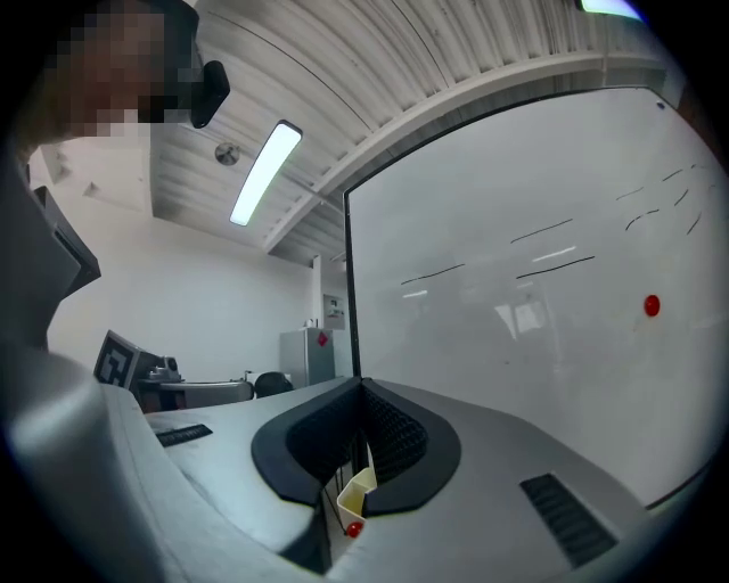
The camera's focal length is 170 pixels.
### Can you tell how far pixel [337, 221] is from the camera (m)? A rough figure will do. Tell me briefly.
Its depth is about 2.7 meters.

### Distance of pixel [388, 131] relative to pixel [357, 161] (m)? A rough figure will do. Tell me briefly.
Estimated: 0.4 meters.

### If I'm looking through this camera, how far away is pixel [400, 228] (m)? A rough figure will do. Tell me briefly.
Estimated at 0.4 meters.

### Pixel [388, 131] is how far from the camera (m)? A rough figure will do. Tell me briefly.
I'd say 1.2 meters.

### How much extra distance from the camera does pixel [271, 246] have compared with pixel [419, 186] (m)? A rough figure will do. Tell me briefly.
2.3 meters farther.

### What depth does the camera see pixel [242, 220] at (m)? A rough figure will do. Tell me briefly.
The camera is 1.6 meters from pixel [242, 220].

